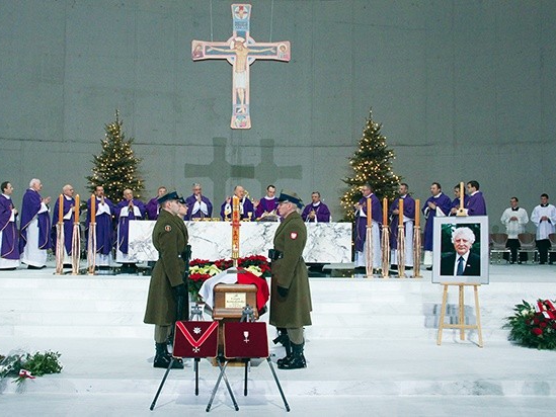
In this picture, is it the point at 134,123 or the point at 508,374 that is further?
the point at 134,123

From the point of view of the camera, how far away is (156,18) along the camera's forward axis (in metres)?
18.2

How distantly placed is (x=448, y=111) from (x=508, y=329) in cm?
1005

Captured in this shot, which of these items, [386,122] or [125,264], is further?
[386,122]

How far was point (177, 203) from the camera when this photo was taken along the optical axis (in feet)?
23.6

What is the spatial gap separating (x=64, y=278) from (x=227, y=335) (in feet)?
18.1

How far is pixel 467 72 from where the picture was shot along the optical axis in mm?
18004

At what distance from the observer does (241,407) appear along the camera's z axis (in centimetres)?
588

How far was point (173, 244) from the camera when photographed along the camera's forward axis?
6.92 metres

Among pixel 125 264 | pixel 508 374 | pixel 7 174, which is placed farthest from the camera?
pixel 7 174

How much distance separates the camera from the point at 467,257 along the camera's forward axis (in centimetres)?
837

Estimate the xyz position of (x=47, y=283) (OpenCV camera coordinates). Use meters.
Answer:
(-3.55, 1.16, 10.12)

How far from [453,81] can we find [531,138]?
2.57 m

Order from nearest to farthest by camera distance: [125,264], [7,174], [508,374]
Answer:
[508,374]
[125,264]
[7,174]

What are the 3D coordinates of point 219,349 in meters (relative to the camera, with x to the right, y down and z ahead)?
(-0.62, 1.48, 6.91)

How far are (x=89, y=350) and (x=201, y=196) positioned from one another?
650 centimetres

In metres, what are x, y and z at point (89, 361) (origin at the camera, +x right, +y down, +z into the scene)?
(-2.08, 1.69, 7.26)

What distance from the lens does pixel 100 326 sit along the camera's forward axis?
8991mm

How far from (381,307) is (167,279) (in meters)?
3.87

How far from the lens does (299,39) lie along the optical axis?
60.4ft

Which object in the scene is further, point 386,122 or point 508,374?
point 386,122

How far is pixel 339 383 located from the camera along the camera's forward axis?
6385 mm

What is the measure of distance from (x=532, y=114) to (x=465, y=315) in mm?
9760
